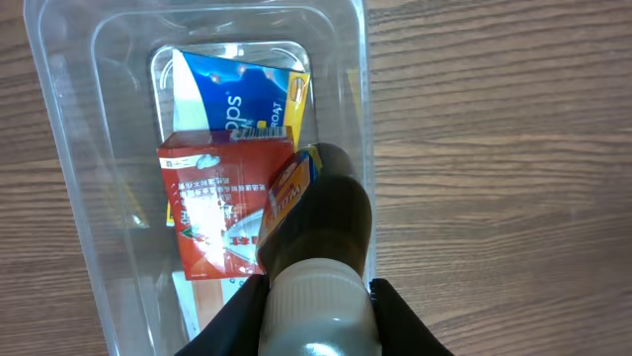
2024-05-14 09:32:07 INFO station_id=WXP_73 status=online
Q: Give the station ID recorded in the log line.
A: The station ID is WXP_73.
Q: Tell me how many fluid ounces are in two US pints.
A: Two US pints contain 32 US fluid ounces.
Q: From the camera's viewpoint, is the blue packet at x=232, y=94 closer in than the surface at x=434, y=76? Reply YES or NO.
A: YES
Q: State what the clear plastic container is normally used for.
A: Storing and organising items.
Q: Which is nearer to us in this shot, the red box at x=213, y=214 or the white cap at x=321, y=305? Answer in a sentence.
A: Pretty sure it's the white cap.
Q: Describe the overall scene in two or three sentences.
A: A clear plastic container sits on a brown wood-grain surface and holds several printed packages, including a red box and a blue and yellow one. At the bottom edge, dark gripper fingers are around a dark object with a pale rounded end, which partly covers the container.
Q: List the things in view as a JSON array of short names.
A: ["clear plastic container", "red box", "blue and yellow package", "dark object with a pale rounded end", "black gripper fingers", "wood-grain surface"]
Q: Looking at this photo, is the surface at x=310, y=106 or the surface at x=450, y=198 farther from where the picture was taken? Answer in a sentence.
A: The surface at x=450, y=198 is more distant.
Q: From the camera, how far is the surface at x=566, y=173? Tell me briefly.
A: Close to 0.283m.
